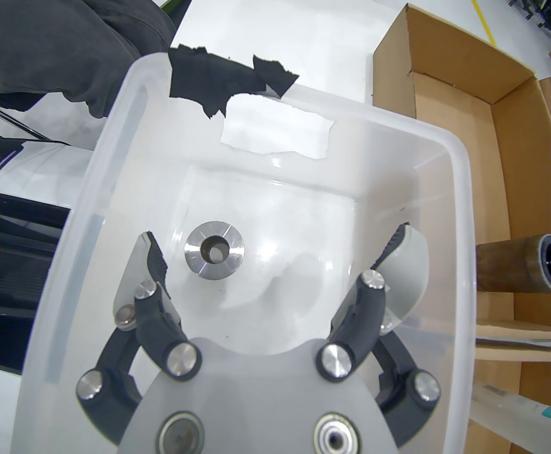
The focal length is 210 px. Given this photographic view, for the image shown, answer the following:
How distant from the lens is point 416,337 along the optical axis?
11.8 cm

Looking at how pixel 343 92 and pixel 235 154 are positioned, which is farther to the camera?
pixel 343 92

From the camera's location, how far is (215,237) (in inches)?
5.37

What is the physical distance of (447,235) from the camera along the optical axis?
0.115 metres

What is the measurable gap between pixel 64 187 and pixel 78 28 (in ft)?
0.888

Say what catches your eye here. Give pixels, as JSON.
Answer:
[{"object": "clear plastic bin", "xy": [463, 206]}, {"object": "brown cylinder", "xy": [512, 266]}]

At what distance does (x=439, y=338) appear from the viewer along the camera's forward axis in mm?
104

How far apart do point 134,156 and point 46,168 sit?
446 millimetres

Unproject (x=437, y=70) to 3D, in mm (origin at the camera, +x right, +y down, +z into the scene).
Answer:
(228, -201, 258)

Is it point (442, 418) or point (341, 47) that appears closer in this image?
point (442, 418)

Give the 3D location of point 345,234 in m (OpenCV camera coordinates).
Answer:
(0.074, 0.016, 0.203)

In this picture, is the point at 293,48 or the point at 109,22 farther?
the point at 109,22

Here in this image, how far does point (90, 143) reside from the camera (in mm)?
742

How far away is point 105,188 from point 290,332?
0.169 metres

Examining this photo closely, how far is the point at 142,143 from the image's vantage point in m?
0.122

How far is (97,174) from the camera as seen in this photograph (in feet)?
0.291

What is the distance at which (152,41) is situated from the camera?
0.353 m

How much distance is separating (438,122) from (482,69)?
9.7cm
